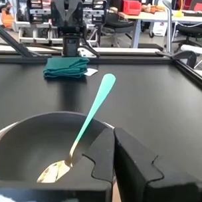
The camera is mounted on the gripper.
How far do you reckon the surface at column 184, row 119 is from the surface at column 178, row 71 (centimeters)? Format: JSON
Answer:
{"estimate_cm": 28.9}
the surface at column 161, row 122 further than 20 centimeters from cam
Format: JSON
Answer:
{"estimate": true}
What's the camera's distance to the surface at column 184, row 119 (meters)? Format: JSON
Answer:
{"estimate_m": 0.463}
